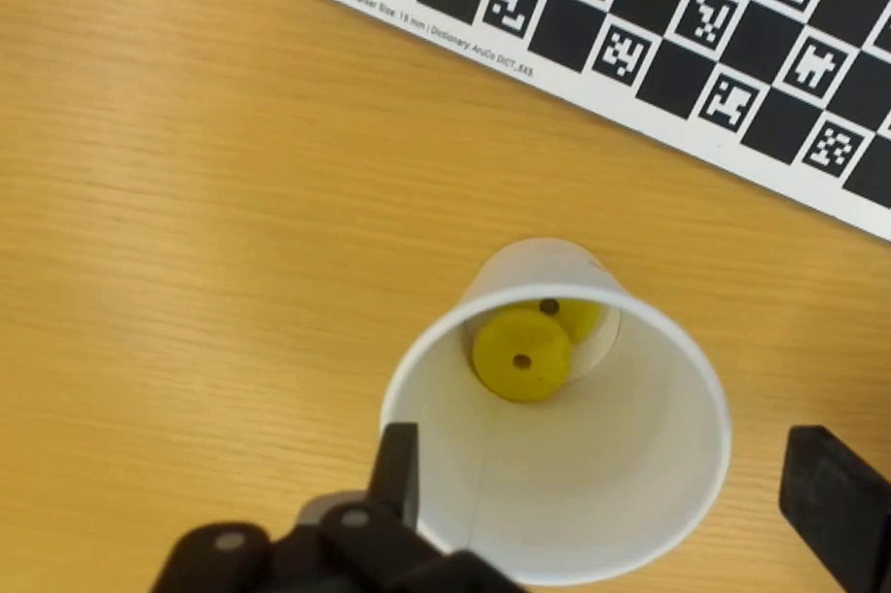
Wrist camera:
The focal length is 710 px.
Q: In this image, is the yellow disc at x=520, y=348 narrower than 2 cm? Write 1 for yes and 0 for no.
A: 0
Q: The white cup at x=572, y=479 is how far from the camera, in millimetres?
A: Roughly 226 mm.
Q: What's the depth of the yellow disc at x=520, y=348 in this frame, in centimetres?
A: Roughly 26.5 cm.
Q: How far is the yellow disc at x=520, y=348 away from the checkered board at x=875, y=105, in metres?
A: Roughly 0.145 m.
